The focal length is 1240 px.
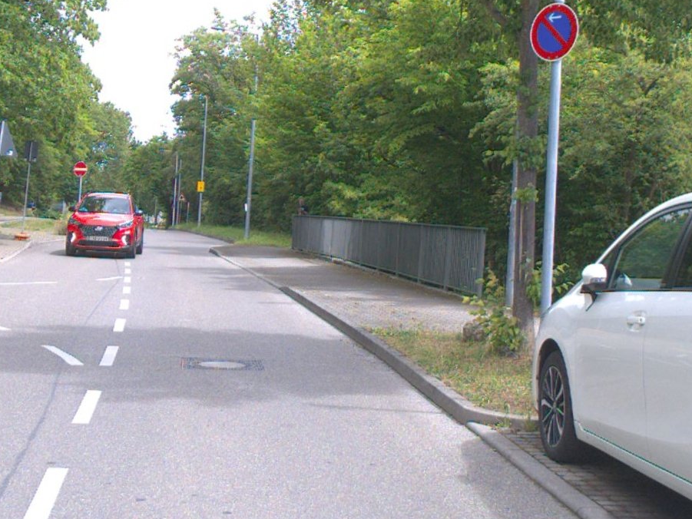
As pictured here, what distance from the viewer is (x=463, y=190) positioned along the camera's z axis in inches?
1121

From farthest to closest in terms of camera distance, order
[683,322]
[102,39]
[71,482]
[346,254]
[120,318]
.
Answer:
[102,39] > [346,254] > [120,318] > [71,482] > [683,322]

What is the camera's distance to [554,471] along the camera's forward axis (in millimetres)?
7336

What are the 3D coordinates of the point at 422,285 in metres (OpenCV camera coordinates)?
(1.40, 0.47, 23.20)

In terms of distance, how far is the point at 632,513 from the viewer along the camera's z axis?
6433 mm

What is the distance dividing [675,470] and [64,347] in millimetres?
7972

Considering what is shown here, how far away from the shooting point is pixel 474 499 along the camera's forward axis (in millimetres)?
6657

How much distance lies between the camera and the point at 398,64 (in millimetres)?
22078

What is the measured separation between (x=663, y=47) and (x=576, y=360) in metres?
5.86

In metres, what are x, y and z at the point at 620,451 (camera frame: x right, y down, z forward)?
(1.48, 0.98, 6.89)

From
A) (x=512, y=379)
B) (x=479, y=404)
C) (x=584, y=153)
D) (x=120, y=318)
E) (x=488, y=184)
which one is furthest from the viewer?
(x=488, y=184)

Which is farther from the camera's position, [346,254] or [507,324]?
[346,254]

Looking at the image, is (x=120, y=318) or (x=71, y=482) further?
(x=120, y=318)

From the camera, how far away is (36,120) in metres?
33.3

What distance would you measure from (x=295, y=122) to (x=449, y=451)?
29.1 m

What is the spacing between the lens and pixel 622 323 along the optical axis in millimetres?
6776

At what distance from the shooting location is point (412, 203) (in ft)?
95.5

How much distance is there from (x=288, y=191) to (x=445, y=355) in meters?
41.6

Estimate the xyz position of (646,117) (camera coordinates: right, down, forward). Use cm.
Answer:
(420, -190, 1767)

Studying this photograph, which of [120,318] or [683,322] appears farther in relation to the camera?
[120,318]

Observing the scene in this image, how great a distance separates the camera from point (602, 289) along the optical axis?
23.7 ft

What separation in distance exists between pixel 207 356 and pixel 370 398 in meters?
2.89

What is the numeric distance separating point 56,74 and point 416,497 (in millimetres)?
29140
